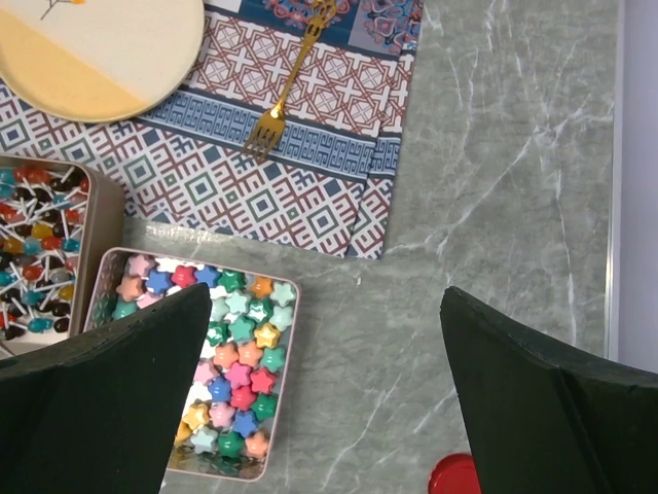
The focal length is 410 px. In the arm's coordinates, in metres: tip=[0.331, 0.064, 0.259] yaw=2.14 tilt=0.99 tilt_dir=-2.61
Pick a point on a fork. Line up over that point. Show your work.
Fork: pixel (265, 134)
Going straight down, the gripper lands at: (320, 291)
Offset right in the picture ~ -0.056 m
Offset up in the picture ~ 0.156 m
Picture right, in the arm's axes = (cos(yaw), sin(yaw)) = (cos(2.14), sin(2.14)) = (-0.539, 0.842)
Picture up, in the arm's axes = (-sin(yaw), cos(yaw)) = (-0.842, -0.539)
Move = offset right * picture right + offset up * picture up = -0.056 * (-0.539, 0.842) + 0.156 * (-0.842, -0.539) = (-0.101, -0.131) m
New position = tip + move = (0.331, 0.064) + (-0.101, -0.131) = (0.230, -0.067) m
Distance to move = sqrt((-0.101)**2 + (-0.131)**2) = 0.165 m
Lined up before the move (within 0.02 m)? 0.165 >= 0.02, so no
